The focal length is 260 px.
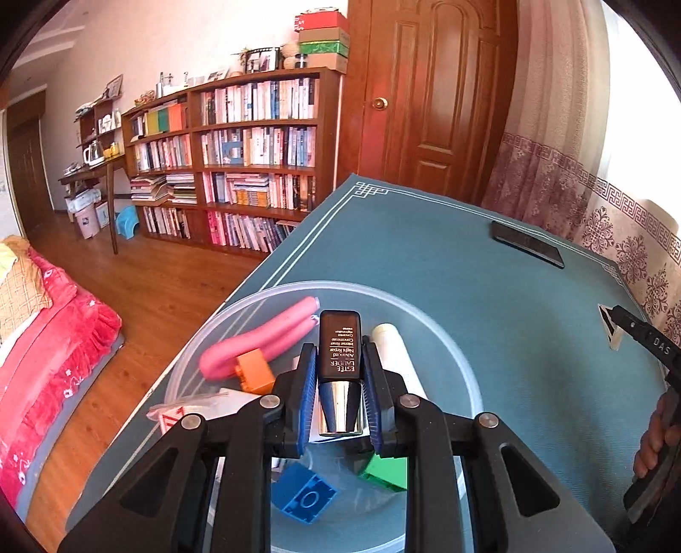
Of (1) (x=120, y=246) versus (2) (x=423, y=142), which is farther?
(1) (x=120, y=246)

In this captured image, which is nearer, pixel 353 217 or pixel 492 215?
pixel 353 217

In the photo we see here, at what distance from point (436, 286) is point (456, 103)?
1.19 metres

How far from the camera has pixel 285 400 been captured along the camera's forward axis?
0.08 meters

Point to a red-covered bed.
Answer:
(47,349)

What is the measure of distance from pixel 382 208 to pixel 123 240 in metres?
2.31

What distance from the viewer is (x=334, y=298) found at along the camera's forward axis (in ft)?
0.75

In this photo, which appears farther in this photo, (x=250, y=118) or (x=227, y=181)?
(x=227, y=181)

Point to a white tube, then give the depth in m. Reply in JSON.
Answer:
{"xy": [396, 353], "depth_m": 0.185}

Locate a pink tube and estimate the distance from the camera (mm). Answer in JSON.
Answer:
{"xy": [264, 336], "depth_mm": 191}

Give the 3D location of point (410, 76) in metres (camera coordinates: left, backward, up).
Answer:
(-0.357, -0.920, 0.995)

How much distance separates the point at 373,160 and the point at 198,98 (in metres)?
1.07

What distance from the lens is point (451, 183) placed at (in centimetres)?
119.5

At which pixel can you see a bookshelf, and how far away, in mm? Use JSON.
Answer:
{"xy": [238, 161], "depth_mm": 1267}

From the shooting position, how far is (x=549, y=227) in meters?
0.64

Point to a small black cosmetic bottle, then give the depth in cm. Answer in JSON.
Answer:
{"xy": [341, 346], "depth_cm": 11.2}

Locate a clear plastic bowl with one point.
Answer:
(443, 340)

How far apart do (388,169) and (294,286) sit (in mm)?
1223

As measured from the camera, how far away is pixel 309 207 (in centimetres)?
134.4

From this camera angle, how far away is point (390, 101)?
1029mm

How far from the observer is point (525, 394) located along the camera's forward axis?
0.596 ft

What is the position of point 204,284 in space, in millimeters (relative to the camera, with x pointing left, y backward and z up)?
(733, -1328, 0)

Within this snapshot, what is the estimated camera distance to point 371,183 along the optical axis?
0.55 metres
